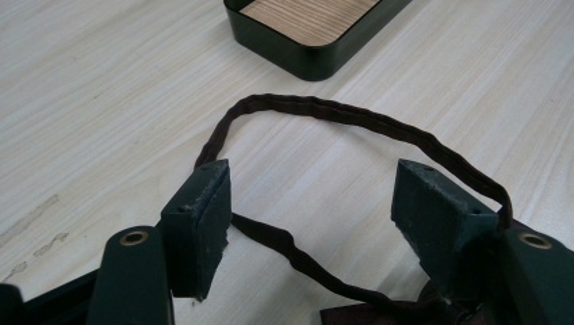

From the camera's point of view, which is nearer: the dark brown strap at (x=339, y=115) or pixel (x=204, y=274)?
Pixel (x=204, y=274)
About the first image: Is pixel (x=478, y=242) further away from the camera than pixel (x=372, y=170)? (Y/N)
N
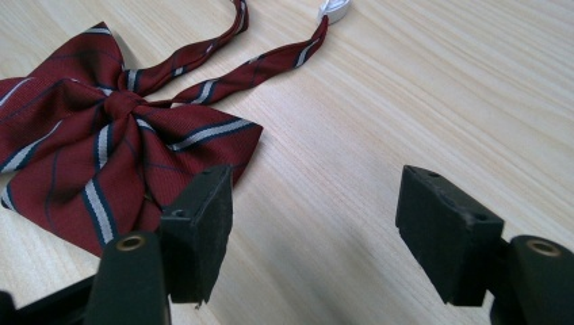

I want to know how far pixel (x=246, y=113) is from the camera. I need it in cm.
15.3 centimetres
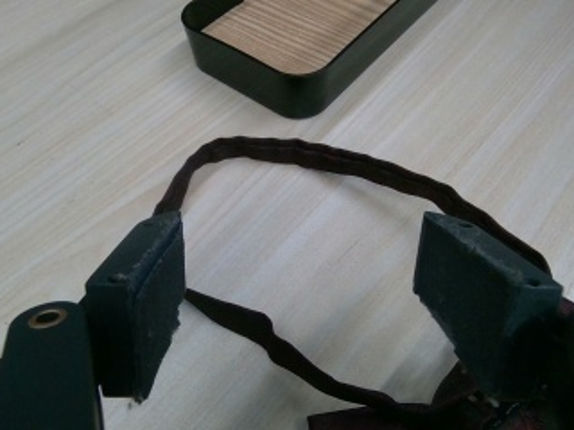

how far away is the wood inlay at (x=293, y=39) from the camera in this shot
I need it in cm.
23.5 centimetres
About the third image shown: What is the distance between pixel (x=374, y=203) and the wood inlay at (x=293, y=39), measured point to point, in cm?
11.7 centimetres
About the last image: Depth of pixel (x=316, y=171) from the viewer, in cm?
19.7 centimetres
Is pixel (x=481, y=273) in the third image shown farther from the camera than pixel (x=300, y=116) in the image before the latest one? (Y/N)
N
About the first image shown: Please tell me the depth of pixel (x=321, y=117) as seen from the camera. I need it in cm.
19.2 centimetres
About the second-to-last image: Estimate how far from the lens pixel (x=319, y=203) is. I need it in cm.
13.2 centimetres
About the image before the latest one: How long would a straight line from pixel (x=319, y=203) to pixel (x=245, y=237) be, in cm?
3.6 centimetres
